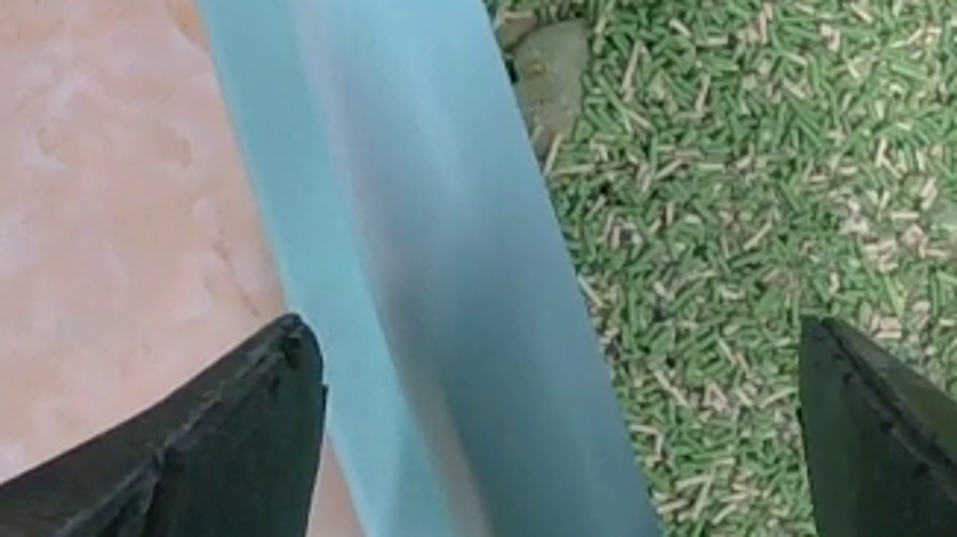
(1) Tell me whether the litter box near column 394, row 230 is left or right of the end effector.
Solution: left
